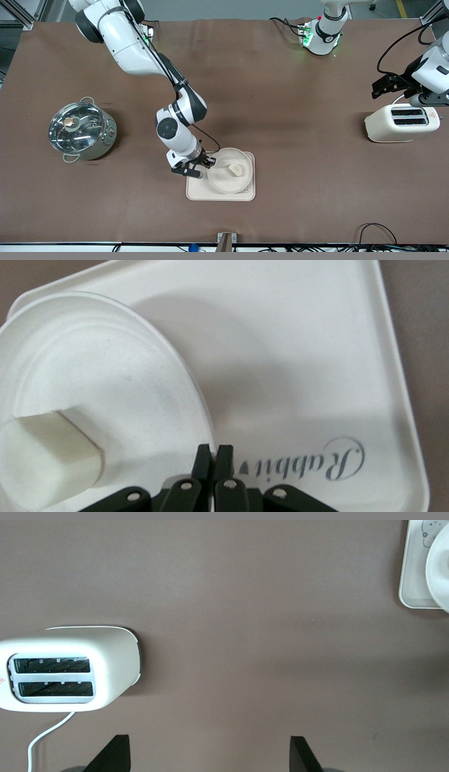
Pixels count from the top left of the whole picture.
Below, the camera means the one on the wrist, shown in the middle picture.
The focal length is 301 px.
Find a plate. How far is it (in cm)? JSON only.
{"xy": [101, 366], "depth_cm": 19.1}
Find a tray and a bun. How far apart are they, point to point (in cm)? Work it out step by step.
Tray: at (295, 358), depth ≈ 20.1 cm
Bun: at (44, 463), depth ≈ 17.6 cm
Gap across the image ≈ 16.5 cm
Depth gap = 20.1 − 17.6 = 2.5 cm
Total distance = √(gap across the image² + depth gap²) = √(16.5² + 2.5²) = 16.7 cm
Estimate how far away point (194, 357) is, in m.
0.224
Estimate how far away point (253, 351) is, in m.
0.210
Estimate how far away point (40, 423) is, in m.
0.190
